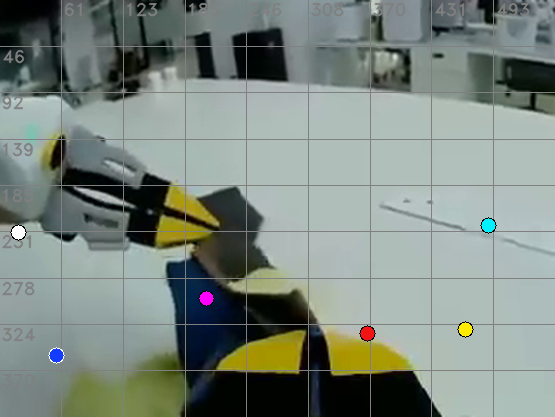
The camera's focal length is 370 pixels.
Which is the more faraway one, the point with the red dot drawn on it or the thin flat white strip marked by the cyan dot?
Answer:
the thin flat white strip marked by the cyan dot
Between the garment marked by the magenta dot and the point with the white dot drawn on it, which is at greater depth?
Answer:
the point with the white dot drawn on it
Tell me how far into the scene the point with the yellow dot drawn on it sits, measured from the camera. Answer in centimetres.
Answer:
29.3 cm
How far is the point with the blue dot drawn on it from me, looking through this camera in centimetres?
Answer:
32.0 cm
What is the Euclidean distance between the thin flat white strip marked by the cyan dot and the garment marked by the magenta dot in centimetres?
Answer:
35.3 cm
